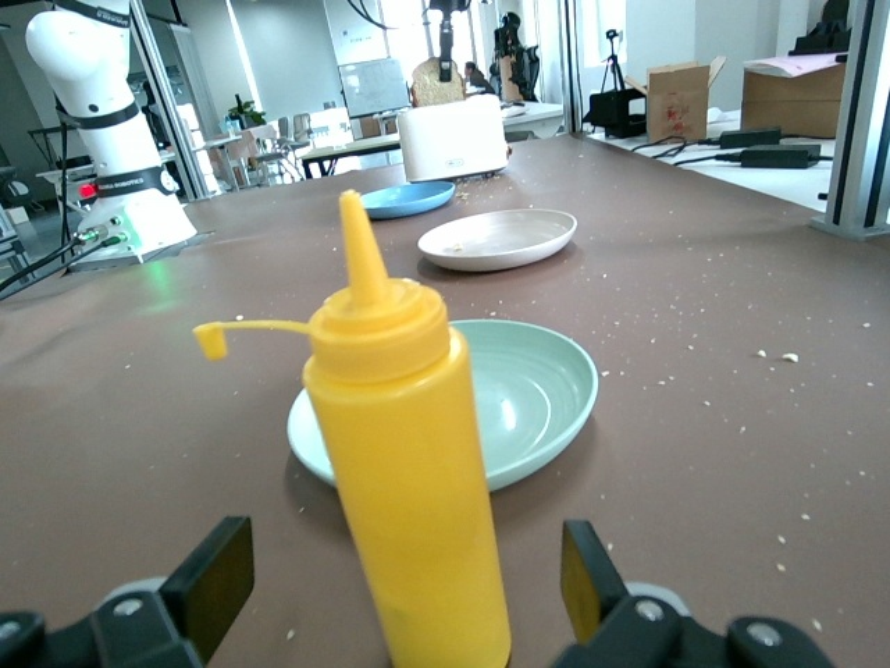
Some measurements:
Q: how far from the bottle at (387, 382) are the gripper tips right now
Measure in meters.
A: The bottle at (387, 382) is 0.056 m away.
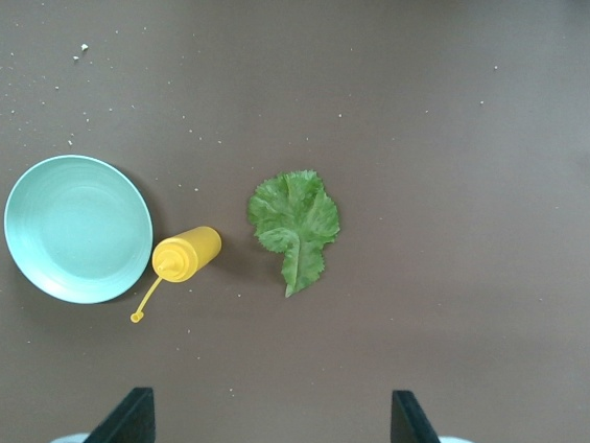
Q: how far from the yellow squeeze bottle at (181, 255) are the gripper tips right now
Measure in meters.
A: The yellow squeeze bottle at (181, 255) is 0.277 m away.
